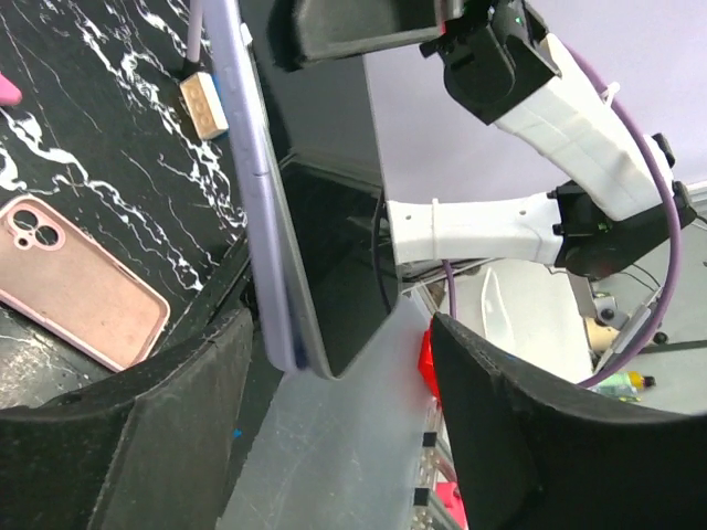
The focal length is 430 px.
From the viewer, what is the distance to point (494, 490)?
86mm

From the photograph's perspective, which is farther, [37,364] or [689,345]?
[689,345]

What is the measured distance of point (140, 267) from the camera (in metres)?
0.397

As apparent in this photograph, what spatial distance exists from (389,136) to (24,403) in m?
0.608

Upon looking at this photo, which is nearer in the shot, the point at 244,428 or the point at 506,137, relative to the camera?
the point at 244,428

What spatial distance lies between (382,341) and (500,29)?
1.887ft

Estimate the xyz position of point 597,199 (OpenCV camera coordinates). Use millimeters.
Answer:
(225, -62, 383)

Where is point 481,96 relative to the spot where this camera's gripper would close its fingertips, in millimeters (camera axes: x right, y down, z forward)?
(91, -131, 133)

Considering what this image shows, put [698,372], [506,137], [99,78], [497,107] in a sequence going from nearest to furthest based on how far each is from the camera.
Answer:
[497,107] → [99,78] → [506,137] → [698,372]

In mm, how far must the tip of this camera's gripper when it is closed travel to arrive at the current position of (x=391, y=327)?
668

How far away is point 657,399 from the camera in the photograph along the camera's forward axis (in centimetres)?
233.2

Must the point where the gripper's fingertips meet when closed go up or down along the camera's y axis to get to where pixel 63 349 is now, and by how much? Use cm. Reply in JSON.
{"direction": "down", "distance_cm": 4.3}

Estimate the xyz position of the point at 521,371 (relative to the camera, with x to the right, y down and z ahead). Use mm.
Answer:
(38, 22, 92)

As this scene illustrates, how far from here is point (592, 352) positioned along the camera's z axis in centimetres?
260.9

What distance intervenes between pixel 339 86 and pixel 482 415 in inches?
5.08

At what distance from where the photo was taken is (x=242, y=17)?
4.65 inches

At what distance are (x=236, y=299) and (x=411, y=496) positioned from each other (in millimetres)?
481

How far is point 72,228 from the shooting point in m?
0.340

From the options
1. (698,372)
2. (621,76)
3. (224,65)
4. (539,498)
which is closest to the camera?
(539,498)

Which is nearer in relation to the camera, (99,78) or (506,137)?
(99,78)

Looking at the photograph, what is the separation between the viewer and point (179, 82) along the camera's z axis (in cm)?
48.8

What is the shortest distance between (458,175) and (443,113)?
4.62 inches

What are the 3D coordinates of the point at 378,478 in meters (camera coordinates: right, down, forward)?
(0.050, 0.320, 0.655)

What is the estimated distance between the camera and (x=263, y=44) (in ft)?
0.414

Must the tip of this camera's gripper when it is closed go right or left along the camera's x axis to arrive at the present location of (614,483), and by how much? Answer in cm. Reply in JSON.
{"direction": "right", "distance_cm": 3.6}

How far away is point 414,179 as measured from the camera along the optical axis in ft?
2.539

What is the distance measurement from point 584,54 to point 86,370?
0.682 meters
